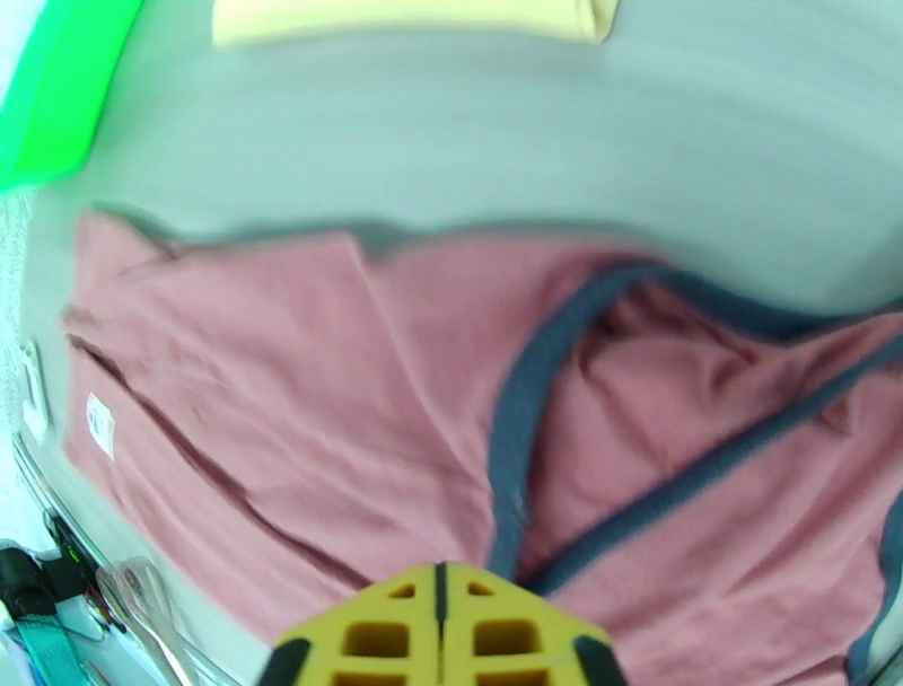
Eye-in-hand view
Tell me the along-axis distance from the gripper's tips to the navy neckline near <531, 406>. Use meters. Approx. 0.085 meters
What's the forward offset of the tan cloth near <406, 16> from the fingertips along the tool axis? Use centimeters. Approx. 17.3 centimeters
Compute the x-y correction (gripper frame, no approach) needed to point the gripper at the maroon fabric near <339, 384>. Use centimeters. 5.3 centimeters left / 2.9 centimeters down
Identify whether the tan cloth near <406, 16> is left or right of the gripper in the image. Left
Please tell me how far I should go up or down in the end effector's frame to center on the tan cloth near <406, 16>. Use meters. 0.140 meters up
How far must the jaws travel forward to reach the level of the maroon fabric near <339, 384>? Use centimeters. Approx. 12.7 centimeters
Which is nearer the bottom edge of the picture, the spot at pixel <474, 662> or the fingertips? The spot at pixel <474, 662>
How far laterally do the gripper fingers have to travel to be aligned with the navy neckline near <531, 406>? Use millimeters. 28 millimeters right
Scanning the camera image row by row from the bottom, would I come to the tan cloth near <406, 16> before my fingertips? No
